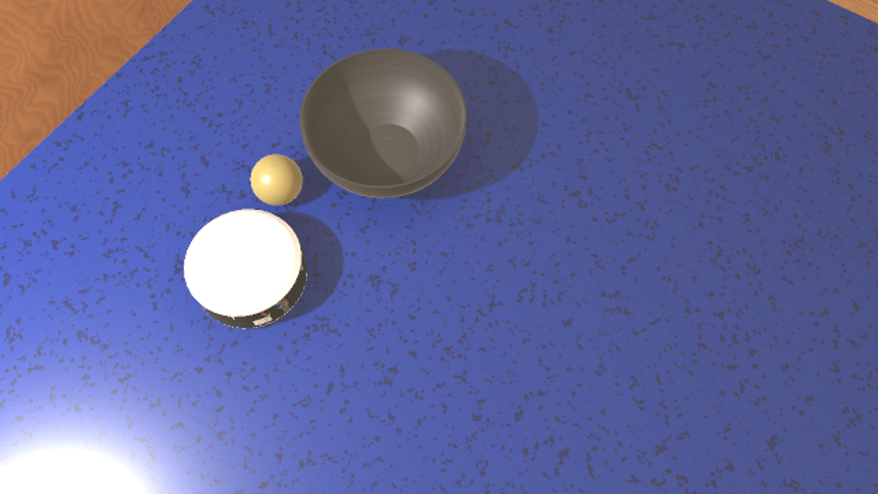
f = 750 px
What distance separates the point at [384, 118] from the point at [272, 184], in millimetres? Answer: Around 118 millimeters
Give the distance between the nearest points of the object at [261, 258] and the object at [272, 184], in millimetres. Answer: Around 13 millimeters
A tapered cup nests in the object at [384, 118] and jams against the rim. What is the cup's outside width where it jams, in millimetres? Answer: Around 124 millimeters
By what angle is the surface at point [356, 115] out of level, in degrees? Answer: Around 34°
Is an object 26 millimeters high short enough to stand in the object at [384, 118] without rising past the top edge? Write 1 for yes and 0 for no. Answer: 1
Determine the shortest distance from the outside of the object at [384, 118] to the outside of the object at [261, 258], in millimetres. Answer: Around 46 millimeters
